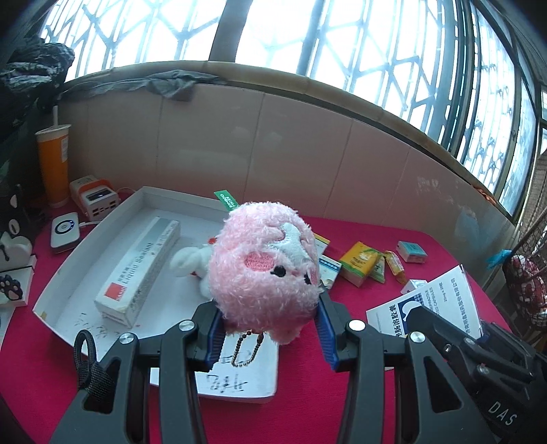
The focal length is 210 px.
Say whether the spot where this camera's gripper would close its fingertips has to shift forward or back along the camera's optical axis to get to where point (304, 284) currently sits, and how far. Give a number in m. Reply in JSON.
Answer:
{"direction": "back", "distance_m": 0.039}

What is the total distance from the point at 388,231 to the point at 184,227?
0.523 metres

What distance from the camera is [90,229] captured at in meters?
0.261

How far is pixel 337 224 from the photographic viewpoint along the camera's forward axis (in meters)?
0.497

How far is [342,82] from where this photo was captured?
0.533 m

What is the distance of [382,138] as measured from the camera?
419 millimetres

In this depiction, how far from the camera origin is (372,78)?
0.522 meters

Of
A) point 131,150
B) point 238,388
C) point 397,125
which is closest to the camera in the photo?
point 238,388

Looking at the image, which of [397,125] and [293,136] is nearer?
[293,136]

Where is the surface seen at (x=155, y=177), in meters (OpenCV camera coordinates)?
(-0.249, -0.113, 0.390)

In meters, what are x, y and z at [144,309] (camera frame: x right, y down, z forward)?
(-0.143, 0.089, 0.193)

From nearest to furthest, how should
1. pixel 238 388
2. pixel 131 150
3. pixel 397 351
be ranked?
pixel 397 351, pixel 238 388, pixel 131 150

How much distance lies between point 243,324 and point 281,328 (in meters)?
0.018

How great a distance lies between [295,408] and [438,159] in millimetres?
789

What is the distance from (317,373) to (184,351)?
0.182m

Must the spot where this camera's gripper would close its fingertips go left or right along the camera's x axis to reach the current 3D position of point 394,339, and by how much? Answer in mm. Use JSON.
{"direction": "right", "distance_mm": 52}

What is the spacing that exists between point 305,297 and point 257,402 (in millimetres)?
132

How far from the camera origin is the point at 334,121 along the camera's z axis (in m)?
0.388

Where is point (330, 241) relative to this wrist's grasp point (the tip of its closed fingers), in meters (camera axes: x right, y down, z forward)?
(0.120, -0.012, 0.288)

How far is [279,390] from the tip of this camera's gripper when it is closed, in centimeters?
12.6

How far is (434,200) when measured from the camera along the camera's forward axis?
21.49 inches

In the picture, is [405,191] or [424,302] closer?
[424,302]

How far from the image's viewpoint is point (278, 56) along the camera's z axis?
1.511 feet

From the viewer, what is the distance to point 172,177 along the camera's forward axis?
0.399 m

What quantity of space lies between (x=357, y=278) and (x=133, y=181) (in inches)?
18.94

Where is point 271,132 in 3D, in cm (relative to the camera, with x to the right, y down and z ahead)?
(0.0, -19.4, 38.5)

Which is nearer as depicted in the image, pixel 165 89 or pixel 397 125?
pixel 165 89
